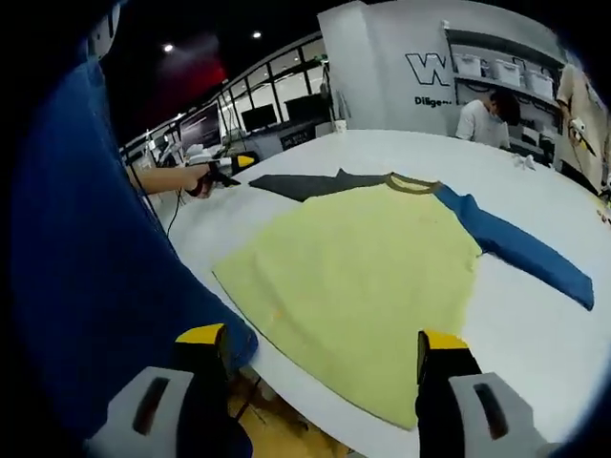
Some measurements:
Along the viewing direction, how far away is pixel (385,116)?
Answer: 87.3 inches
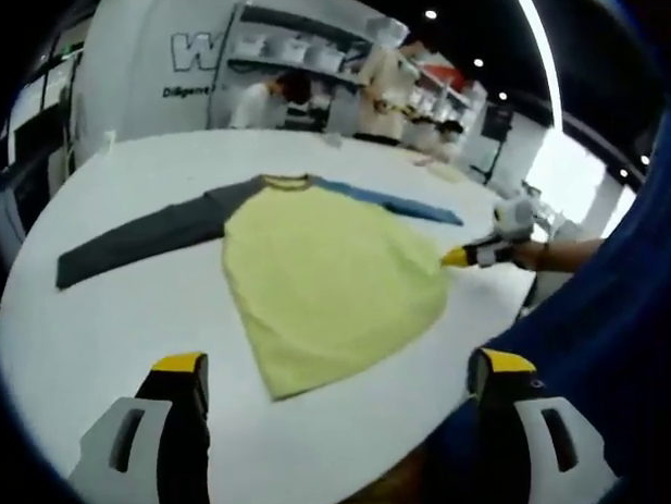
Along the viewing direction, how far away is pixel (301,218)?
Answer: 15.8 inches
